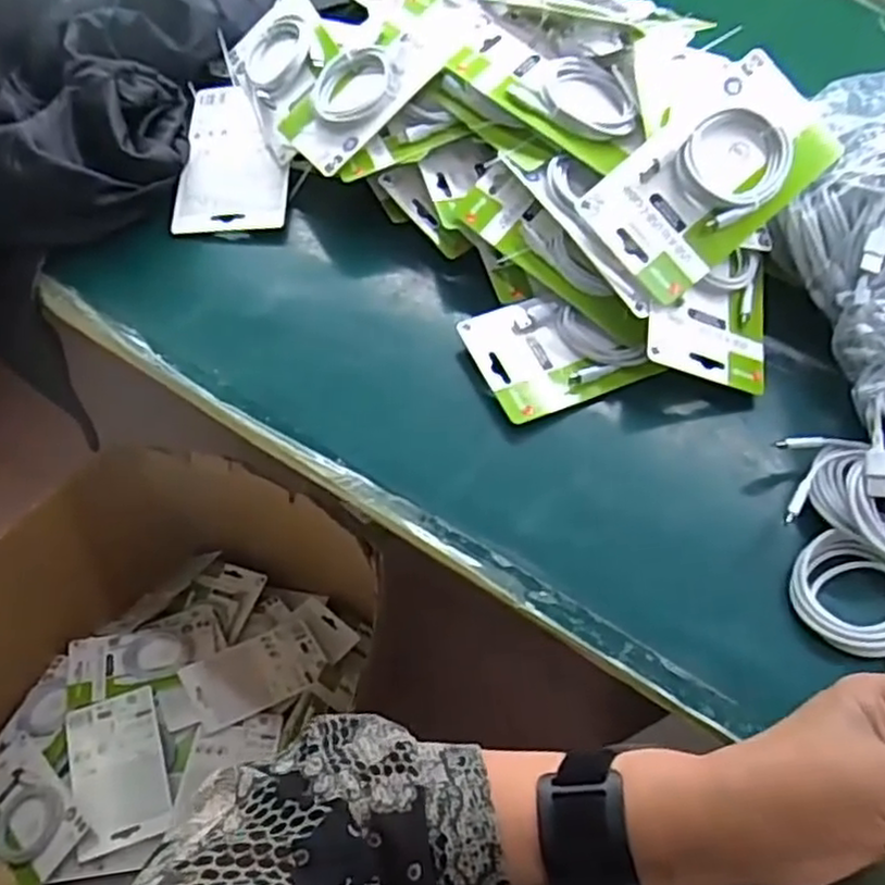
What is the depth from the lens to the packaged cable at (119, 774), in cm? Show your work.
Edge pixels: (102, 700), (128, 846)
True span across the view ≈ 17.4 cm
Span in pixels = √((128 - 102)² + (846 - 700)²) = 148 px
Focal length ≈ 770 px
Distance from the camera = focal length × true span / span in pixels = 770 × 17.4 / 148 = 90.5 cm
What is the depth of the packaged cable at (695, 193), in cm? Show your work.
Edge pixels: (608, 249), (793, 84)
True span across the view ≈ 18.2 cm
Span in pixels = √((793 - 608)² + (249 - 84)²) = 248 px
Distance from the camera = focal length × true span / span in pixels = 770 × 18.2 / 248 = 56.5 cm
